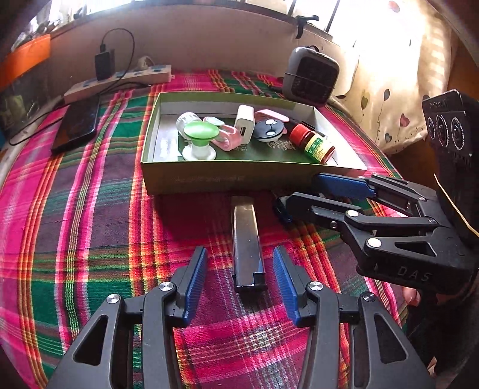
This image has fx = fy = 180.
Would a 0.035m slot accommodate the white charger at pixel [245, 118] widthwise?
yes
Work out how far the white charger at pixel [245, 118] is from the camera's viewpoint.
18.2cm.
